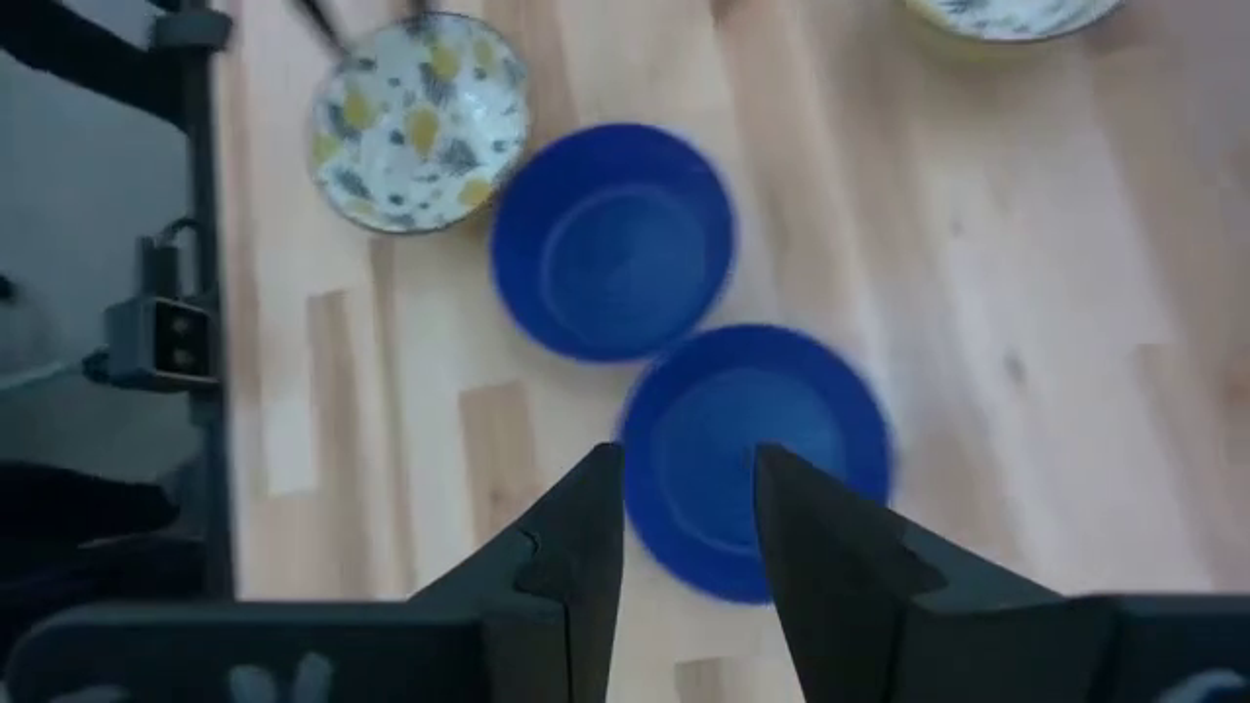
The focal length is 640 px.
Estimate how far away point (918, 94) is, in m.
0.330
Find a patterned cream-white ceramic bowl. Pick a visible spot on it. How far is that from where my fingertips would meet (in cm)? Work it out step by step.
Where the fingertips would meet: pixel (690, 463), depth ~ 10.9 cm
Patterned cream-white ceramic bowl: pixel (418, 108), depth ~ 35.7 cm
Forward = object depth - fingertip depth = 35.7 - 10.9 = 24.8 cm
Right of the fingertips ~ -12.9 cm
Down from the fingertips ~ -15.8 cm
Total distance = sqrt(forward**2 + right**2 + down**2) = sqrt(24.8**2 + (-12.9)**2 + (-15.8)**2) = 32.1 cm
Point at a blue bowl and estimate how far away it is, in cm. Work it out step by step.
Position in the image: (614, 223)
Edges: (491, 243), (733, 243)
Size in the image = 733 - 491 = 242 px
Actual size ~ 11.7 cm
Depth = focal length * actual size / size in the image = 640 * 11.7 / 242 = 30.9 cm
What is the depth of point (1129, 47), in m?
0.317
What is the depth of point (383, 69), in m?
0.338
